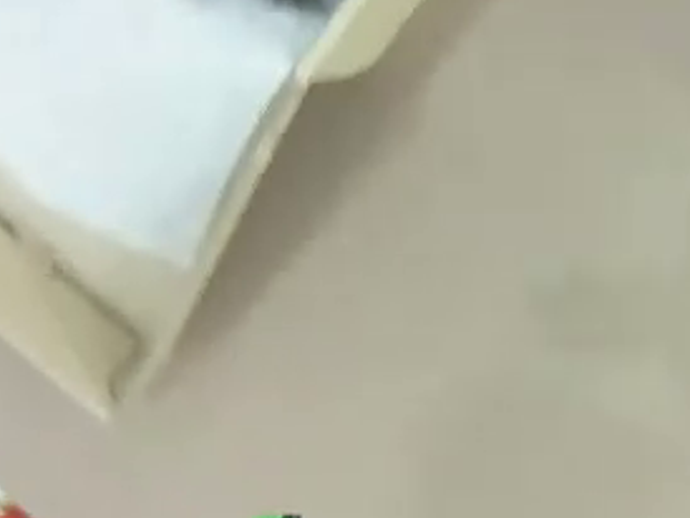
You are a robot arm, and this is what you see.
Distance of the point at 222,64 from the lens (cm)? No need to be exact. About 27 cm
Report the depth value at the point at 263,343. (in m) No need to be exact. About 0.42 m
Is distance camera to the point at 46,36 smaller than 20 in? Yes
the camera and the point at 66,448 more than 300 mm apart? Yes
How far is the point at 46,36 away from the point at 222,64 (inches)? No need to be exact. About 3 in
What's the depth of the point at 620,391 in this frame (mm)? About 380 mm
